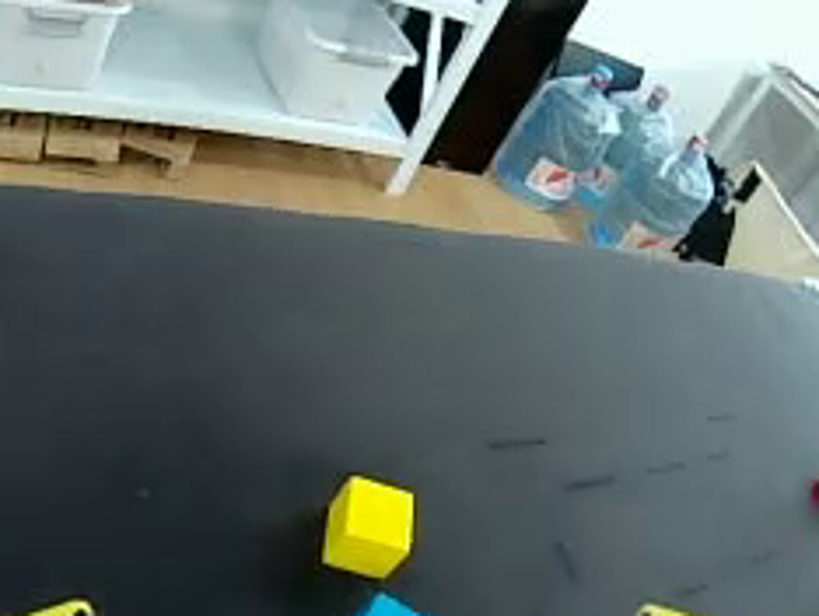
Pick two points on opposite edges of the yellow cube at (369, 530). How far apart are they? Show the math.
Real size ~ 4.1 cm
Opposite edges: (357, 573), (383, 483)
Size in pixels = sqrt((383 - 357)**2 + (573 - 483)**2) = 94 px
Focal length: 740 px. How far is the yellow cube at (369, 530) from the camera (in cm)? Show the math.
Distance from the camera = focal length * real size / size in pixels = 740 * 4.1 / 94 = 32.3 cm
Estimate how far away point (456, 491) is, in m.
0.371
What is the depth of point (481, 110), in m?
1.935
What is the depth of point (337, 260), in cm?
45.4
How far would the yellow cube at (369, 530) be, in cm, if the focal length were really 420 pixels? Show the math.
Distance from the camera = focal length * real size / size in pixels = 420 * 4.1 / 94 = 18.3 cm
